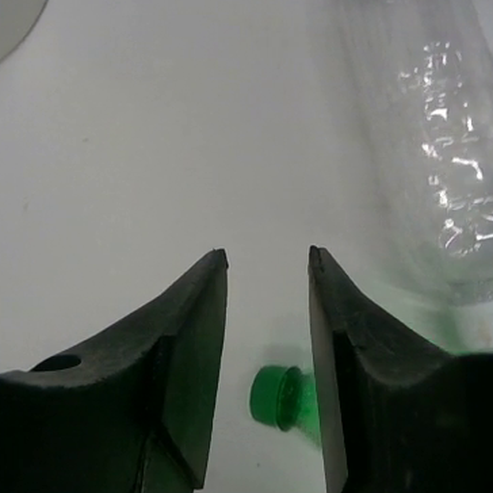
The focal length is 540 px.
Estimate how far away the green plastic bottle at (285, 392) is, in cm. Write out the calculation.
Real span: about 3.1 cm
Opposite edges: (285, 367), (285, 431)
Span in the image = 431 - 367 = 64 px
Distance from the camera = focal length * real span / span in the image = 540 * 3.1 / 64 = 26.2 cm
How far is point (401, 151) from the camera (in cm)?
25.5
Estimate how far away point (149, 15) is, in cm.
34.1
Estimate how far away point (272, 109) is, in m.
0.314
